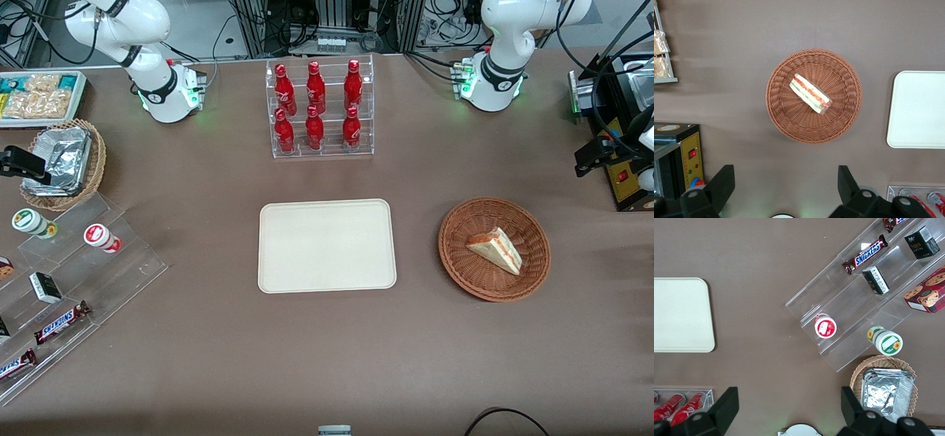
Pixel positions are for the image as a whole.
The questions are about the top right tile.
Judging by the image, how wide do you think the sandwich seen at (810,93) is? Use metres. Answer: 0.049 m
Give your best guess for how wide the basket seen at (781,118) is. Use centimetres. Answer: 28.8 cm
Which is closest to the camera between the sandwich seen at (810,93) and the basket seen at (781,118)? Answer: the sandwich
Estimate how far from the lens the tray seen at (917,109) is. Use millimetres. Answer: 592 mm
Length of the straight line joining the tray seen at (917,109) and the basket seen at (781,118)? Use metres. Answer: 0.460 m
